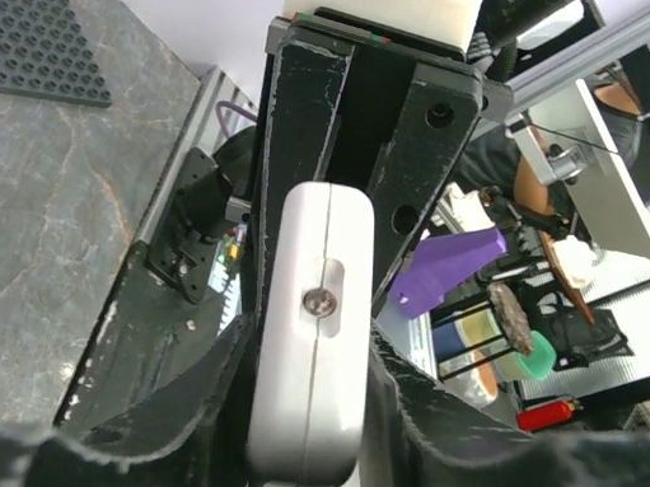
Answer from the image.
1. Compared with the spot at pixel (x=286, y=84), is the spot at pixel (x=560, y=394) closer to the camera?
No.
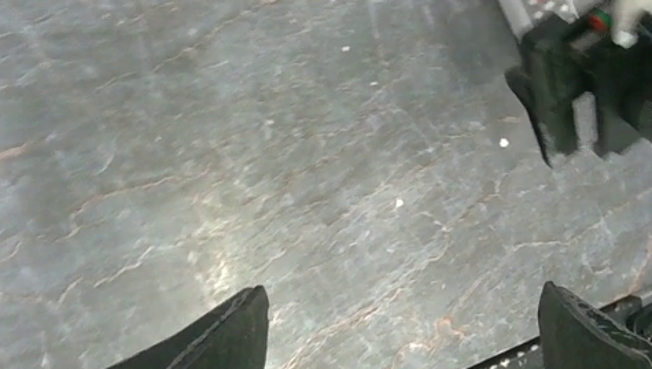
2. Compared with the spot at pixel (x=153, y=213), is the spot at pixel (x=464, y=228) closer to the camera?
No.
